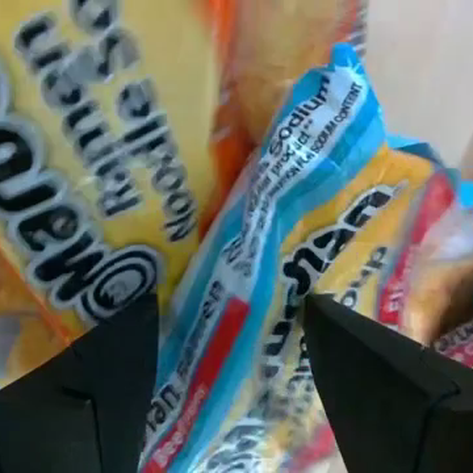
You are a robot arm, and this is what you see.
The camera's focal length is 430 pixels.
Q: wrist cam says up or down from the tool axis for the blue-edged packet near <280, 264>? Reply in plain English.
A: For the fingers to point right at the blue-edged packet near <280, 264>, the wrist-cam view says move up.
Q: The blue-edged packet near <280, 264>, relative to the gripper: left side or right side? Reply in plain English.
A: For alignment with the blue-edged packet near <280, 264>, the direction of travel is right.
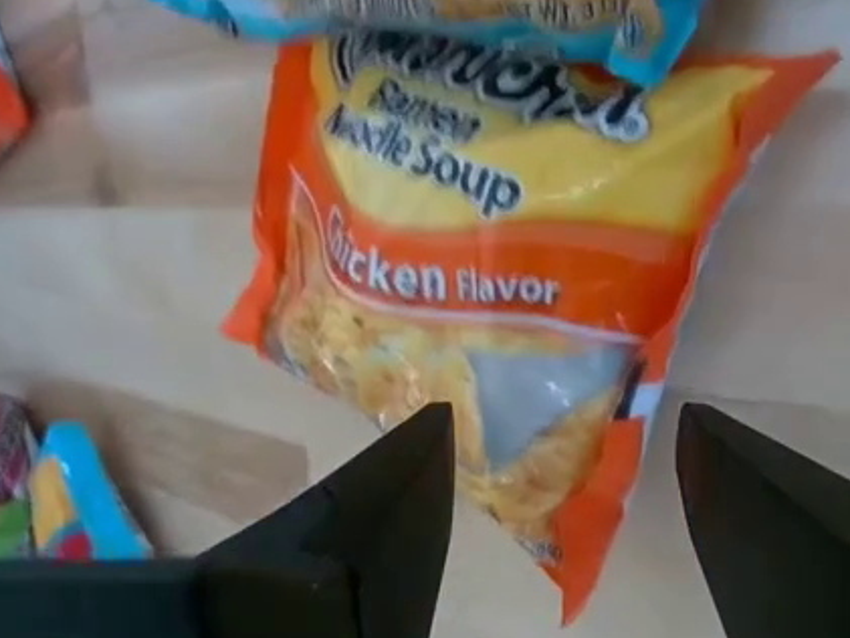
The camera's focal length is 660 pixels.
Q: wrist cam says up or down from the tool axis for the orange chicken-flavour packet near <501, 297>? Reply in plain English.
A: For the fingers to point right at the orange chicken-flavour packet near <501, 297>, the wrist-cam view says move up.
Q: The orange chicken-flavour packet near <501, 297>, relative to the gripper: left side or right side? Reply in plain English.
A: For alignment with the orange chicken-flavour packet near <501, 297>, the direction of travel is left.
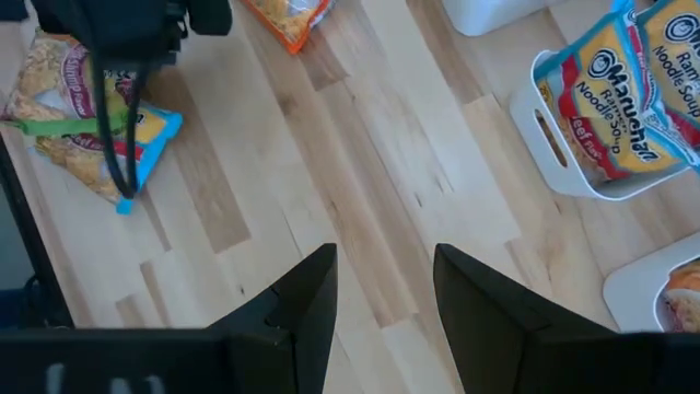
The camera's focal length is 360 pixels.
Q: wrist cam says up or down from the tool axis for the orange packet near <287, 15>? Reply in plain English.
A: For the fingers to point right at the orange packet near <287, 15>, the wrist-cam view says move up.
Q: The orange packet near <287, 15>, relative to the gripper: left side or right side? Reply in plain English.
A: For alignment with the orange packet near <287, 15>, the direction of travel is left.
